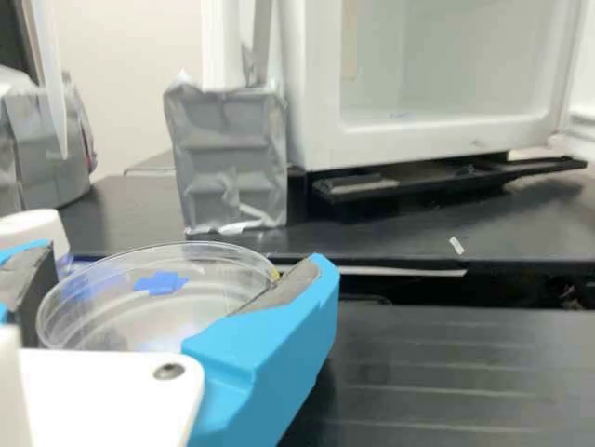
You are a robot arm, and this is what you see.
(1) Tell me if point column 460, row 159 is nearer to the camera than 100cm.
Solution: Yes
(2) Looking at this photo, is point column 521, row 312 or the silver-wrapped block at pixel column 229, row 162 farther from where the picture was taken?
Solution: The silver-wrapped block at pixel column 229, row 162
(3) I want to know how far point column 391, row 85 is from the camera. (Unit: cm) A rough figure will do.
Solution: Roughly 69cm
(4) What is the true 3D distance from point column 521, row 312 to the silver-wrapped block at pixel column 229, row 162? (Unit: cm) A rough figure will do.
Solution: Roughly 23cm
(5) What's the depth of point column 222, row 48 in this frame? (Unit: cm) A rough figure will do.
Solution: Roughly 30cm
(6) how far apart point column 527, row 90 and point column 391, row 85
(Unit: cm) A rough figure will do.
Solution: Roughly 25cm
(7) What depth does the camera see point column 527, row 90 at? (Unit: cm) A rough figure will do.
Solution: Roughly 48cm
(8) What distance is point column 390, row 16 from the camera at? (Unit: cm) A rough figure will do.
Solution: Roughly 65cm
